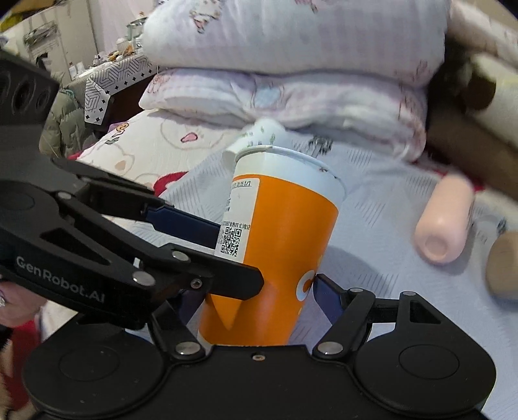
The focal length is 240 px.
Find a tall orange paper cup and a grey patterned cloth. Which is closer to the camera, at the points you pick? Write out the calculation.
Tall orange paper cup: pixel (281, 212), depth ≈ 11.9 cm
Grey patterned cloth: pixel (371, 253), depth ≈ 23.1 cm
Compare the depths: 11.9 < 23.1
Closer to the camera: tall orange paper cup
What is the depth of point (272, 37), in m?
0.296
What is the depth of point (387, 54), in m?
0.241
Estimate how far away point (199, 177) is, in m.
0.337
